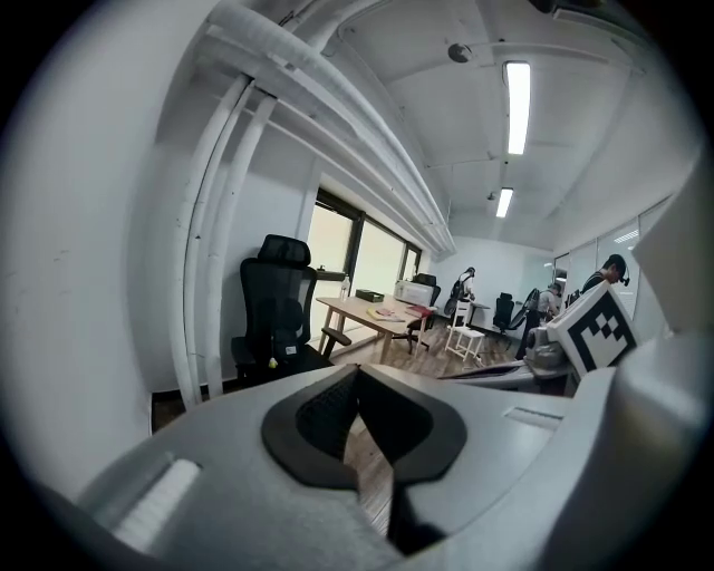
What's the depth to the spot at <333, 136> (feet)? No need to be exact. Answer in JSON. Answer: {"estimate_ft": 3}
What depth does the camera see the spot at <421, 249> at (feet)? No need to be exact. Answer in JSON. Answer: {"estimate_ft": 13}
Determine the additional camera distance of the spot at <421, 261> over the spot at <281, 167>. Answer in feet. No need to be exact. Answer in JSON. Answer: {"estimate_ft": 10}
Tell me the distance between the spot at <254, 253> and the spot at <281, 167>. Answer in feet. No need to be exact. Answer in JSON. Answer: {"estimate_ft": 2}
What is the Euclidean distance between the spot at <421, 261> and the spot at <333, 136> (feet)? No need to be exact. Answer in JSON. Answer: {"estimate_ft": 12}
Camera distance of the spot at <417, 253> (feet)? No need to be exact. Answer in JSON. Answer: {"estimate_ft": 13}
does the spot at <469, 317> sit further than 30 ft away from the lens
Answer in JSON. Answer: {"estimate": false}
